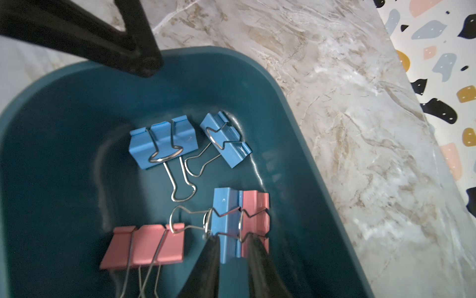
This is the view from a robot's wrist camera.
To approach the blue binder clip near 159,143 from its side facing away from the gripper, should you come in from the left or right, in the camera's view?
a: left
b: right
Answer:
a
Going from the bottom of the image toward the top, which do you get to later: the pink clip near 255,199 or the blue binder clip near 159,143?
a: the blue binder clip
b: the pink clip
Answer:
a
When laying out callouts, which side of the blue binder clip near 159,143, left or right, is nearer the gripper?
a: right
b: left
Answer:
a
